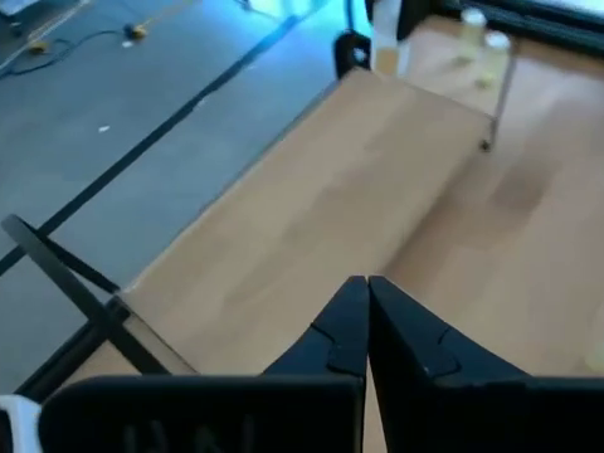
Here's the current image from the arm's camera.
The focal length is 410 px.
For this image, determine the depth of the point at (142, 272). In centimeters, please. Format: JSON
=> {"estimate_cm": 42.4}
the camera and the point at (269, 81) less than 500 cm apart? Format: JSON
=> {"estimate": true}
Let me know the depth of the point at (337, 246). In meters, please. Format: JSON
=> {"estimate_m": 0.399}
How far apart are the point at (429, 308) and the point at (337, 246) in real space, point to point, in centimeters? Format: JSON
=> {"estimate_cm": 11.0}
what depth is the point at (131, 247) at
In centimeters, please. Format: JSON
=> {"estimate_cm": 158.4}
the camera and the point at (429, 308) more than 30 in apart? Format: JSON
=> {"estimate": false}
